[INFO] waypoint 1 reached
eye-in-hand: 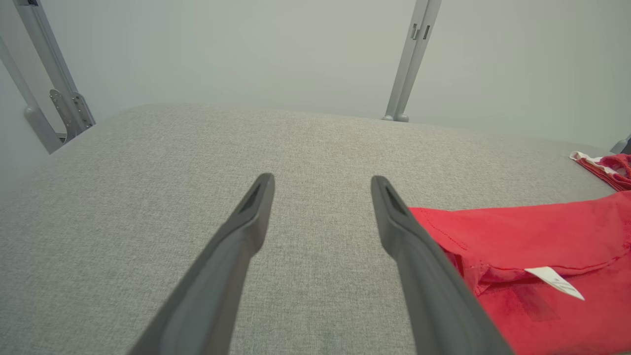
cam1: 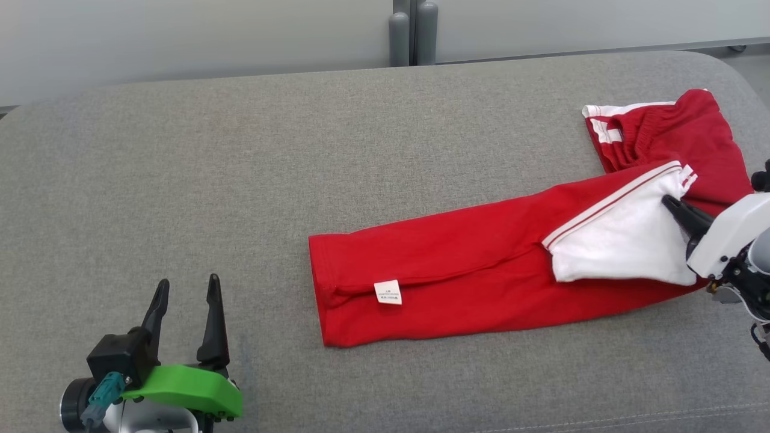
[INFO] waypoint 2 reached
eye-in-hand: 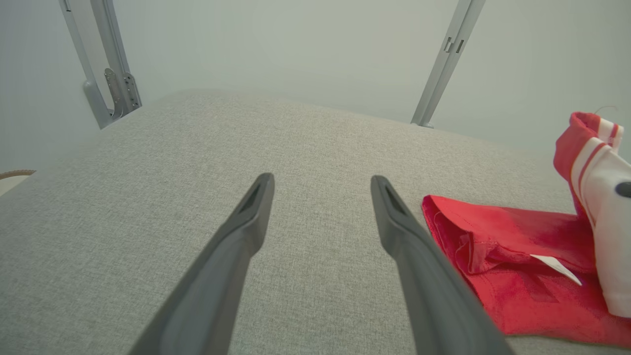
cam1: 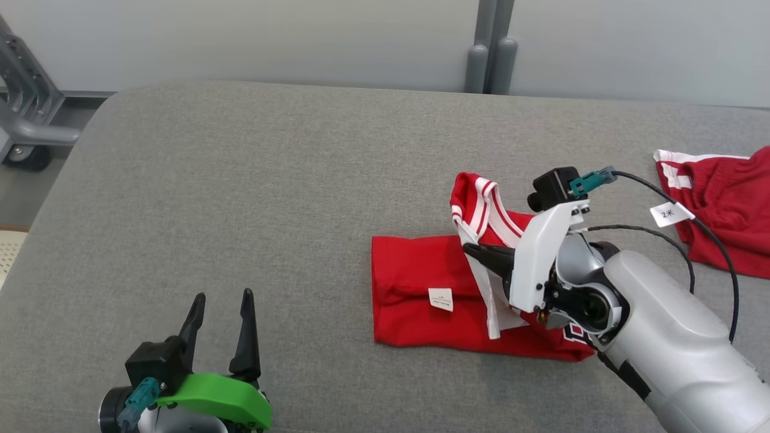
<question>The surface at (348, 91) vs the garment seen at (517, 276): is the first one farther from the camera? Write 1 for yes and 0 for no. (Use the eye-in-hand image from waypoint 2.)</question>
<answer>1</answer>
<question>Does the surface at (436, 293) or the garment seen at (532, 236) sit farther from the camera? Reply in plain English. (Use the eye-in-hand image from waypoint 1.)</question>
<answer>Farther: the garment seen at (532, 236)</answer>
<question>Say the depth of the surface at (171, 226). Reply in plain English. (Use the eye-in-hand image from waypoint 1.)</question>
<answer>Its depth is about 213 mm.</answer>
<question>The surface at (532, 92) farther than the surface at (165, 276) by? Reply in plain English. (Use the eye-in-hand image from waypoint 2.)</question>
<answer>Something like 506 mm.</answer>
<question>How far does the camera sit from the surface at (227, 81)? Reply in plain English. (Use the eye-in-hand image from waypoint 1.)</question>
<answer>673 mm from the camera.</answer>
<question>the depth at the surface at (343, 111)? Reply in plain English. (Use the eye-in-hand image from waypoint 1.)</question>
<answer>736 mm or so.</answer>
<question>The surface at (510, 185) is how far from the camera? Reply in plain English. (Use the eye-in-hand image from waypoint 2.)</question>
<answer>Close to 325 mm.</answer>
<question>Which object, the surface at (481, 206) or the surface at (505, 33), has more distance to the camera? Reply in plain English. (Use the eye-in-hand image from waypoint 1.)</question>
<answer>It's the surface at (505, 33).</answer>
